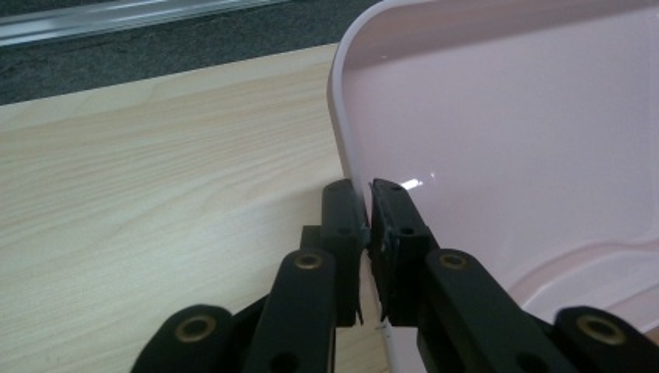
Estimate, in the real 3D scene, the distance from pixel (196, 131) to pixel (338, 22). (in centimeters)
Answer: Somewhere around 96.1cm.
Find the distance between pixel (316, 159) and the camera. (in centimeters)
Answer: 27.6cm.
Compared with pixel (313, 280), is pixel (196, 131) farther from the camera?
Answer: yes
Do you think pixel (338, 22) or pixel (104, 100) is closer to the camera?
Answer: The nearer one is pixel (104, 100).
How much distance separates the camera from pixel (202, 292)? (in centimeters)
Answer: 23.9cm.
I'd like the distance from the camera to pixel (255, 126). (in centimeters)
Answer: Its depth is about 27.2cm.
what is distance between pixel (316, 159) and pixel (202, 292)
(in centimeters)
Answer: About 13.1cm apart.
